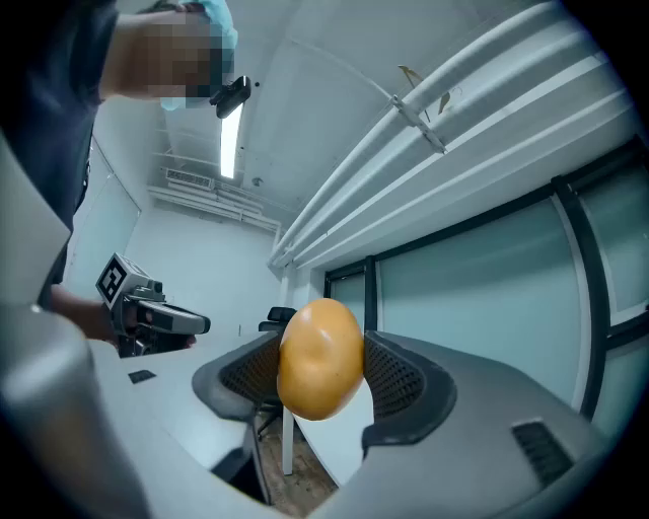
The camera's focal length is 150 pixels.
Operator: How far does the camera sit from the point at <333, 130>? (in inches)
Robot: 64.4 inches
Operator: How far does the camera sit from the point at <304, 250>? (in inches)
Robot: 90.4 inches
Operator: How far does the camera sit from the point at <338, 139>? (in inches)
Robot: 69.0 inches
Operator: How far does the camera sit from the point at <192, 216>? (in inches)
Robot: 92.6 inches
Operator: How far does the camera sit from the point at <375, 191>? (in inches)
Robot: 40.4 inches
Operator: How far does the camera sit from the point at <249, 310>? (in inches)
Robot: 99.6 inches
